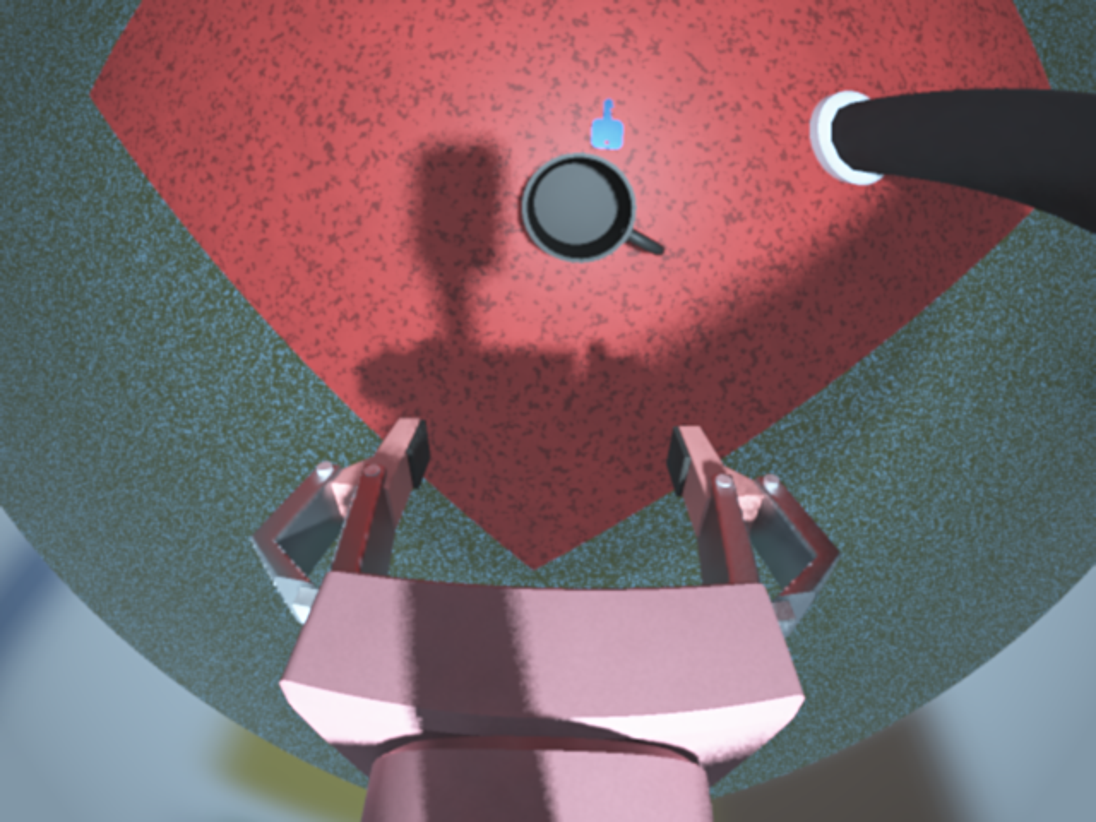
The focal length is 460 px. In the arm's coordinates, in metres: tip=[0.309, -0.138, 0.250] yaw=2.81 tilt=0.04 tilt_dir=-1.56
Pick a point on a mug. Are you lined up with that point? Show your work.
Mug: pixel (583, 209)
Where the gripper would land: (558, 277)
Offset right in the image ≈ 0.020 m
Offset up in the image ≈ 0.062 m
Image right, in the arm's axes = (cos(yaw), sin(yaw)) = (cos(2.81), sin(2.81)) = (-0.946, 0.326)
Image up, in the arm's axes = (-sin(yaw), cos(yaw)) = (-0.326, -0.946)
Move = offset right * image right + offset up * image up = 0.020 * (-0.946, 0.326) + 0.062 * (-0.326, -0.946) = (-0.039, -0.052) m
New position = tip + move = (0.309, -0.138) + (-0.039, -0.052) = (0.270, -0.190) m
Distance to move = sqrt((-0.039)^2 + (-0.052)^2) = 0.065 m
Lined up (within 0.02 m)? 0.065 >= 0.02, so no
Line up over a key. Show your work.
Key: pixel (607, 129)
Where the gripper would land: (558, 277)
Offset right in the image ≈ 0.038 m
Offset up in the image ≈ 0.135 m
Image right, in the arm's axes = (cos(yaw), sin(yaw)) = (cos(2.81), sin(2.81)) = (-0.946, 0.326)
Image up, in the arm's axes = (-sin(yaw), cos(yaw)) = (-0.326, -0.946)
Move = offset right * image right + offset up * image up = 0.038 * (-0.946, 0.326) + 0.135 * (-0.326, -0.946) = (-0.080, -0.115) m
New position = tip + move = (0.309, -0.138) + (-0.080, -0.115) = (0.229, -0.253) m
Distance to move = sqrt((-0.080)^2 + (-0.115)^2) = 0.140 m
Already lined up (within 0.02 m)? 0.140 >= 0.02, so no
